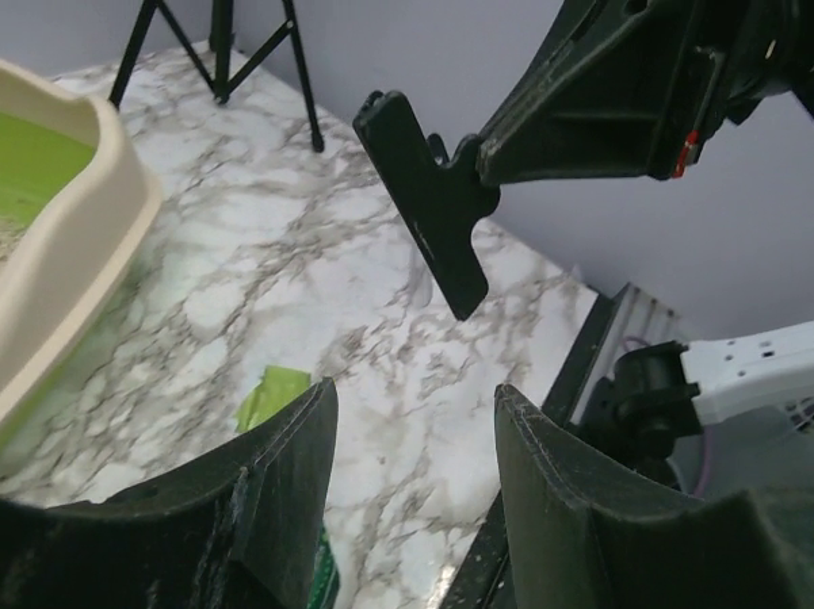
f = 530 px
Fingertips: closer than 10 centimeters to the bag at (272, 395)? (yes/no) No.
